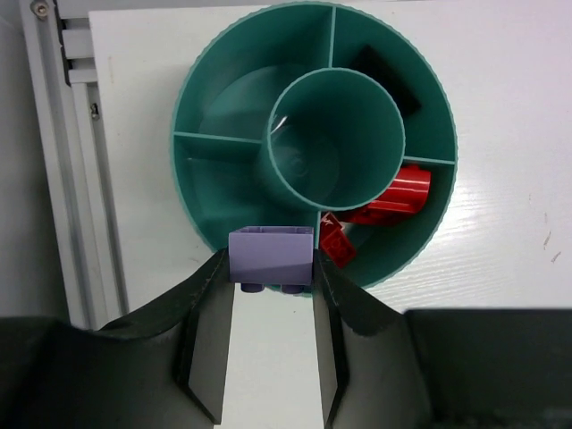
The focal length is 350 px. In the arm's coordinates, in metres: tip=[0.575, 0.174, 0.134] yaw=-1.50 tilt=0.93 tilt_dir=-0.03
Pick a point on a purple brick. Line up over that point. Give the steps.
Purple brick: pixel (266, 255)
Going straight down, the gripper lands at: (273, 258)
Error right in the image ≈ -0.004 m
Error up in the image ≈ 0.002 m
Image right, in the arm's axes = (cos(yaw), sin(yaw)) = (cos(-1.50), sin(-1.50)) = (0.071, -0.997)
Image up, in the arm's axes = (-sin(yaw), cos(yaw)) = (0.997, 0.071)
Move = error right * image right + error up * image up = -0.004 * (0.071, -0.997) + 0.002 * (0.997, 0.071) = (0.002, 0.004) m
Target = tip + move = (0.575, 0.174) + (0.002, 0.004) = (0.577, 0.178) m
Length of the move = sqrt(0.002^2 + 0.004^2) = 0.004 m
Lined up to begin with (within 0.02 m)? 0.004 < 0.02, so yes
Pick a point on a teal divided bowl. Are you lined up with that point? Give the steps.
Teal divided bowl: pixel (287, 136)
Going straight down, the gripper lands at: (273, 258)
Error right in the image ≈ 0.017 m
Error up in the image ≈ 0.076 m
Image right, in the arm's axes = (cos(yaw), sin(yaw)) = (cos(-1.50), sin(-1.50)) = (0.071, -0.997)
Image up, in the arm's axes = (-sin(yaw), cos(yaw)) = (0.997, 0.071)
Move = error right * image right + error up * image up = 0.017 * (0.071, -0.997) + 0.076 * (0.997, 0.071) = (0.077, -0.012) m
Target = tip + move = (0.575, 0.174) + (0.077, -0.012) = (0.652, 0.162) m
Length of the move = sqrt(0.077^2 + (-0.012)^2) = 0.078 m
Lined up (within 0.02 m)? 0.078 >= 0.02, so no
